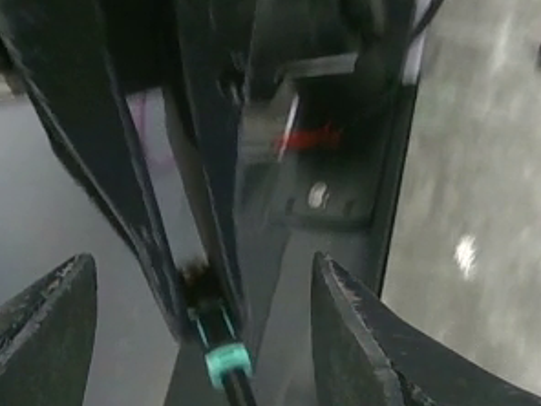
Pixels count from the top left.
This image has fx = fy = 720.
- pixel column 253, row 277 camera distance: 0.46m
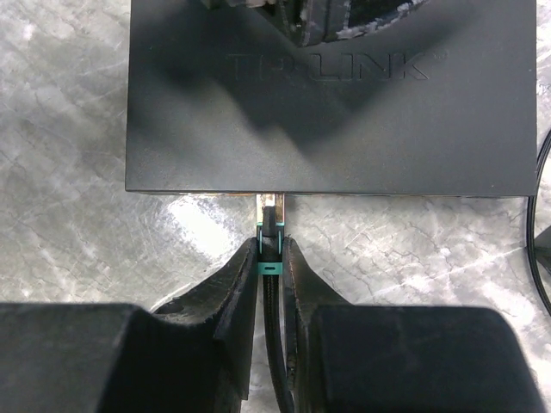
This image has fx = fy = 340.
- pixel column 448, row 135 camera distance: 0.13m
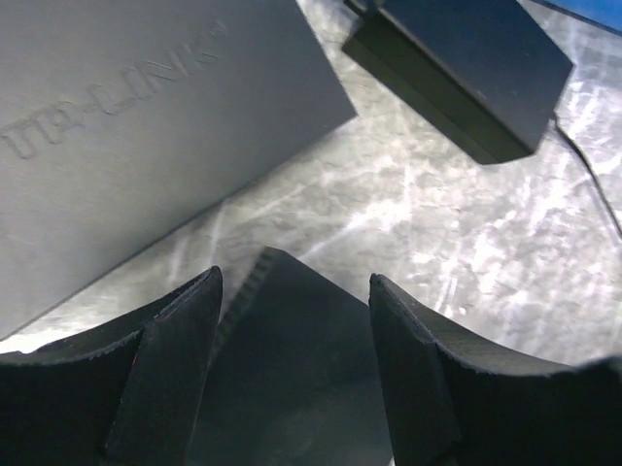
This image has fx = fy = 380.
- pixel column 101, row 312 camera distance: 0.15m
